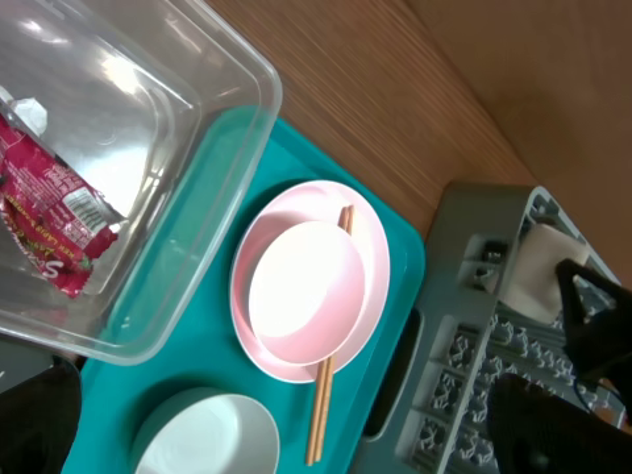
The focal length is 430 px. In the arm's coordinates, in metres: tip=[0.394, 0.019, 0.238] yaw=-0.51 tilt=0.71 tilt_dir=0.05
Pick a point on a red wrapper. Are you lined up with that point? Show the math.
Red wrapper: pixel (54, 211)
Where the gripper would land if lowered straight down: (83, 261)
Offset right in the picture: about -0.014 m
Offset up in the picture: about 0.032 m
Picture right, in the arm's axes = (cos(yaw), sin(yaw)) = (cos(-0.51), sin(-0.51)) = (0.873, -0.488)
Picture up, in the arm's axes = (-sin(yaw), cos(yaw)) = (0.488, 0.873)
Move = offset right * picture right + offset up * picture up = -0.014 * (0.873, -0.488) + 0.032 * (0.488, 0.873) = (0.003, 0.035) m
New position = tip + move = (0.394, 0.019) + (0.003, 0.035) = (0.397, 0.054) m
Length of the move = sqrt(0.003^2 + 0.035^2) = 0.035 m
Lined up (within 0.02 m)? 0.035 >= 0.02, so no
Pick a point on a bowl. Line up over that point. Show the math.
Bowl: pixel (210, 432)
Where the gripper would land if lowered straight down: (83, 261)
Offset right in the picture: about 0.095 m
Offset up in the picture: about -0.158 m
Picture right, in the arm's axes = (cos(yaw), sin(yaw)) = (cos(-0.51), sin(-0.51)) = (0.873, -0.488)
Picture up, in the arm's axes = (-sin(yaw), cos(yaw)) = (0.488, 0.873)
Move = offset right * picture right + offset up * picture up = 0.095 * (0.873, -0.488) + (-0.158) * (0.488, 0.873) = (0.006, -0.184) m
New position = tip + move = (0.394, 0.019) + (0.006, -0.184) = (0.400, -0.165) m
Length of the move = sqrt(0.006^2 + (-0.184)^2) = 0.184 m
Lined up already (within 0.02 m)? 0.184 >= 0.02, so no
